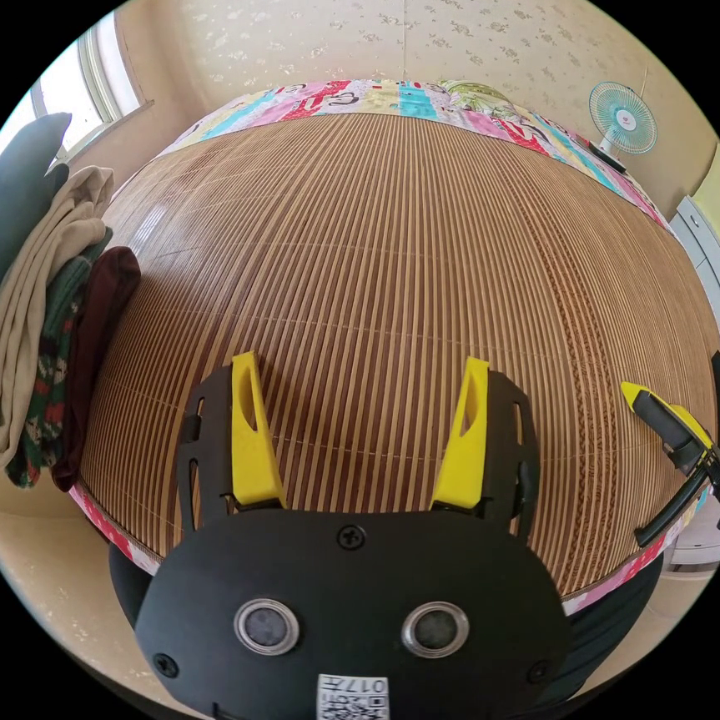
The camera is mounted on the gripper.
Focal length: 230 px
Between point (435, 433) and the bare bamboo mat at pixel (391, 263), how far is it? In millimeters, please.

158

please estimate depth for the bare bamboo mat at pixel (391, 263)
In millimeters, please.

215

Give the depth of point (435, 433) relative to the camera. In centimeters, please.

15.9

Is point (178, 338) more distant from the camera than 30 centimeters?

no

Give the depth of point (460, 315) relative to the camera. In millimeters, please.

194

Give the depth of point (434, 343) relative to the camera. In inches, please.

7.3

